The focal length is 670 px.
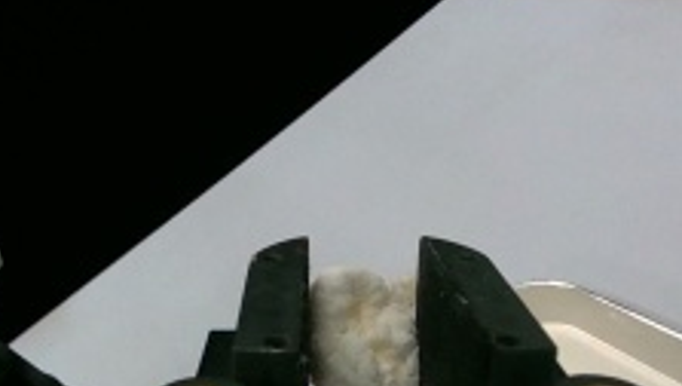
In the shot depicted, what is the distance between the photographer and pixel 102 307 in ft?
1.604

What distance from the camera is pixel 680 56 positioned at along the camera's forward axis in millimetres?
378

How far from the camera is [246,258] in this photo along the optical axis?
44.1cm

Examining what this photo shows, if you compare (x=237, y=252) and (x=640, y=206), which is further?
(x=237, y=252)

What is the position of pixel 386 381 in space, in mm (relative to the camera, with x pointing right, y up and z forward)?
(6, -26, 90)

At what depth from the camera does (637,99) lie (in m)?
0.368

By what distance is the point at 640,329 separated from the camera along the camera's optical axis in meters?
0.233

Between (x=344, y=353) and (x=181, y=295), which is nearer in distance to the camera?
(x=344, y=353)

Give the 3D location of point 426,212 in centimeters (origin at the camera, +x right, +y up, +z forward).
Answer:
(4.8, -1.2, 38.1)

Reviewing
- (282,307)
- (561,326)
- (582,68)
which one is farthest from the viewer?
(582,68)

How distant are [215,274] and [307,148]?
13.8 cm

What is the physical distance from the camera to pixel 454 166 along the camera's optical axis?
40.4 centimetres

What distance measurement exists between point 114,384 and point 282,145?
0.795 feet

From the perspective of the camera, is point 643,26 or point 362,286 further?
point 643,26

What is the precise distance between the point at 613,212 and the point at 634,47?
0.477 ft

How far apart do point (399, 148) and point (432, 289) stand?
36.5cm

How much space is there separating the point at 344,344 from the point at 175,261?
417 mm

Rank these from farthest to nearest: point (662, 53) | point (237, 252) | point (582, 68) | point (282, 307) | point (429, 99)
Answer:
point (429, 99)
point (237, 252)
point (582, 68)
point (662, 53)
point (282, 307)

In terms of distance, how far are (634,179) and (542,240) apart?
51 millimetres

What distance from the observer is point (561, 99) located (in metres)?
0.403

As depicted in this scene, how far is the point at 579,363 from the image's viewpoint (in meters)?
0.249

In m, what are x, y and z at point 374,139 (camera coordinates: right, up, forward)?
(0.023, 0.038, 0.485)

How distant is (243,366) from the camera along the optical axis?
0.073 meters
